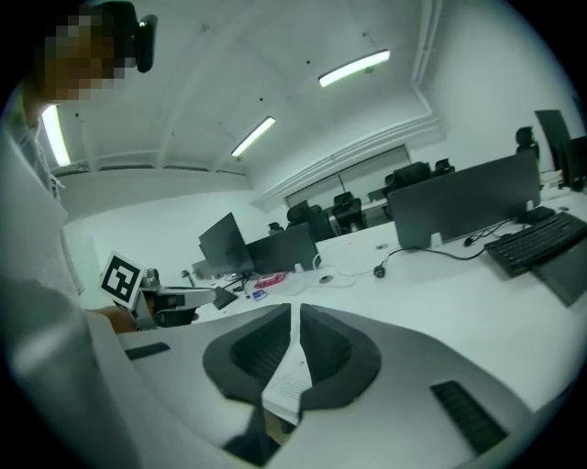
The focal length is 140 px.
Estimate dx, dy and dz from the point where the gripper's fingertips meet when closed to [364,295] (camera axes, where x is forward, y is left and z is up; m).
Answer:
(0.247, -0.203, -0.120)

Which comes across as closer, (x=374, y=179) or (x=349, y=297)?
(x=349, y=297)

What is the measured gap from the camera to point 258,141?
308.5 cm

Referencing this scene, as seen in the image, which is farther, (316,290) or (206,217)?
(206,217)

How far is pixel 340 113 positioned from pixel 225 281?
12.186 feet

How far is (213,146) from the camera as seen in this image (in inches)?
99.43

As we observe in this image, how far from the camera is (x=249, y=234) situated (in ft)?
12.191

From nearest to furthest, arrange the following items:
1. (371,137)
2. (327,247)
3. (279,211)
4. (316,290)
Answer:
(316,290), (327,247), (371,137), (279,211)

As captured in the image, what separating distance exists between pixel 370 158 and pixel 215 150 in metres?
3.616

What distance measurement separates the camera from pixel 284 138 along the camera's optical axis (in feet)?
10.254

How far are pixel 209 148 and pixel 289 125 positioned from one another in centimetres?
191.1

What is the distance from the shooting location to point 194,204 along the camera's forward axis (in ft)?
8.727

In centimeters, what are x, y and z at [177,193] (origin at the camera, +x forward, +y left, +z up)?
(237.7, 251.9, 88.1)

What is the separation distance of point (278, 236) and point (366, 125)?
3191 millimetres

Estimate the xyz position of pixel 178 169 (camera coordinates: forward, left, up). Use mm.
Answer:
(2456, 2693, 1520)

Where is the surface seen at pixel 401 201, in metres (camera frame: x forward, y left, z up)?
(0.448, -0.403, 0.126)

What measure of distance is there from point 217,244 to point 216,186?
3097 mm

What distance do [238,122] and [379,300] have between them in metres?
3.364

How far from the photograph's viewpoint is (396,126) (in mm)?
1981

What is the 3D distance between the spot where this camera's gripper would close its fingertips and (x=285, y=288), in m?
0.547

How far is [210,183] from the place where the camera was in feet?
10.189

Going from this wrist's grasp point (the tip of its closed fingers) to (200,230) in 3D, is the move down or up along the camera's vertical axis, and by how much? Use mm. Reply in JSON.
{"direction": "up", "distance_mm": 150}

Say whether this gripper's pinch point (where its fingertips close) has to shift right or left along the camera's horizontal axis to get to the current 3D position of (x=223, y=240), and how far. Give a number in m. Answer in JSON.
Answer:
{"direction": "left", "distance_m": 0.462}

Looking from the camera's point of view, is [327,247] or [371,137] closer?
[327,247]

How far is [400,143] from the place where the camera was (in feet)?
7.072

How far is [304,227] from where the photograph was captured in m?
0.680

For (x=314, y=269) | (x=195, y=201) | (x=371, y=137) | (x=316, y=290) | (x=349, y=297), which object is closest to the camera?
(x=349, y=297)
